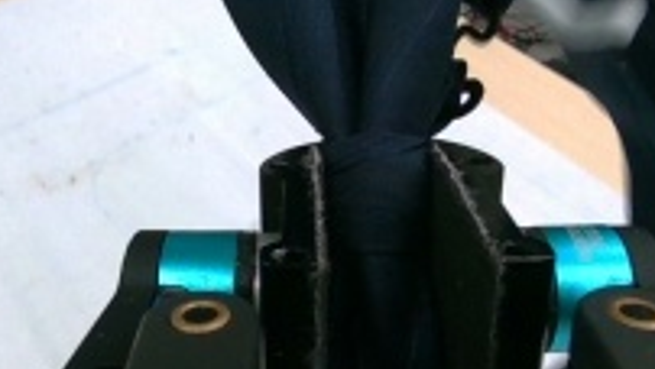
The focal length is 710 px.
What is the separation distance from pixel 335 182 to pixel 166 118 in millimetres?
304

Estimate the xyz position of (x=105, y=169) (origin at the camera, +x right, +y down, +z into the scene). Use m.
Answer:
(-0.116, -0.008, 0.364)

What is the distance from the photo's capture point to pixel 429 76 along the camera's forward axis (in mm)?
113

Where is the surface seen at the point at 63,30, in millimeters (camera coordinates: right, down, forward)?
(-173, -101, 453)

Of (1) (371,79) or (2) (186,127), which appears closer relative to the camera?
(1) (371,79)

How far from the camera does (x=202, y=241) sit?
0.284ft

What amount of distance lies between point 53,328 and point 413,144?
239 mm

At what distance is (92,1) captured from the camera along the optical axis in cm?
47.8

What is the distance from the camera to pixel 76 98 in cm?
40.4

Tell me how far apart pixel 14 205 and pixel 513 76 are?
28.6 cm

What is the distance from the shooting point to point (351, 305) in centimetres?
9.7

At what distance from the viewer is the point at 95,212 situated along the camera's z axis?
343mm

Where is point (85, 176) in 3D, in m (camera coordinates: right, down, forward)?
(-0.126, -0.004, 0.361)

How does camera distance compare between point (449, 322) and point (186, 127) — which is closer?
point (449, 322)

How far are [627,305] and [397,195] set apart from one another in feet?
0.131

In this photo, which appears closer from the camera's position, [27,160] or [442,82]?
[442,82]

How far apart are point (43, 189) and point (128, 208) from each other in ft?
0.158

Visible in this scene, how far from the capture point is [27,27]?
1.495 ft

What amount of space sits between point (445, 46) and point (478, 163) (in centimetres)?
2.2

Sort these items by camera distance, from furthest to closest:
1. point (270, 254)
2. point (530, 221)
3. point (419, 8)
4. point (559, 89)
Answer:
point (559, 89) → point (530, 221) → point (419, 8) → point (270, 254)

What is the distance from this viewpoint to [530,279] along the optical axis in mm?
77

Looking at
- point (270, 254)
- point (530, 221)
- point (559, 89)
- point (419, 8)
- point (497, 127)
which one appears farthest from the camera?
point (559, 89)

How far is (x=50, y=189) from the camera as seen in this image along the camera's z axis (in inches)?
13.93
